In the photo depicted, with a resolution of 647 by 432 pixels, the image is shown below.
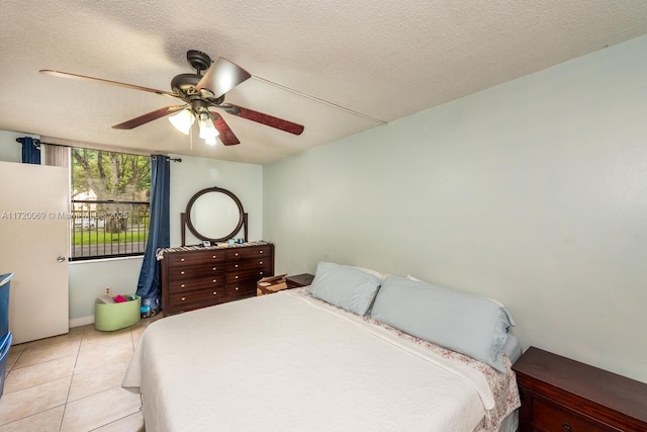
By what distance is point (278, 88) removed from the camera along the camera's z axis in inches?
75.3

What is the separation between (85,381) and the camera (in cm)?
227

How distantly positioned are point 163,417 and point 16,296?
3230 mm

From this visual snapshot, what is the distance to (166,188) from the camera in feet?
12.6

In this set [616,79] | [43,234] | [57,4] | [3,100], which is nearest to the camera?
[57,4]

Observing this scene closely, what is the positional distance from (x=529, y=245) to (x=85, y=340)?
4598mm

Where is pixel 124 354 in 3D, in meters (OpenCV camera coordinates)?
(-2.13, 1.48, 2.71)

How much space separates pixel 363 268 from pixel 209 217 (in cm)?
288

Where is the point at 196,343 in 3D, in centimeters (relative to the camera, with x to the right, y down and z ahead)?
(-83, 84, 166)

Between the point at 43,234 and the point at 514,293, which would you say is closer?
the point at 514,293

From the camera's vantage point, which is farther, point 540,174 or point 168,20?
point 540,174

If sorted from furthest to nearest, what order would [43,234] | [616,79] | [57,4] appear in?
1. [43,234]
2. [616,79]
3. [57,4]

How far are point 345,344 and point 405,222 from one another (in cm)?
131

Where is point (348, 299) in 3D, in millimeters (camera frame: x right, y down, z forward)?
(224, 760, 2291)

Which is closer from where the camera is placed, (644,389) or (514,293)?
(644,389)

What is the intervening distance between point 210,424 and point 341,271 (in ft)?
5.54

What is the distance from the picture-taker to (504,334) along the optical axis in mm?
1587

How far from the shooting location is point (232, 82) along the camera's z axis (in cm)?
124

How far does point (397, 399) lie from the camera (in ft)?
3.88

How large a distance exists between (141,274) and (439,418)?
13.5 ft

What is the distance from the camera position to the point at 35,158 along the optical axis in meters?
3.04

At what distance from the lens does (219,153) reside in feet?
12.7

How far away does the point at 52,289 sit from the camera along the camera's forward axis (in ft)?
9.93
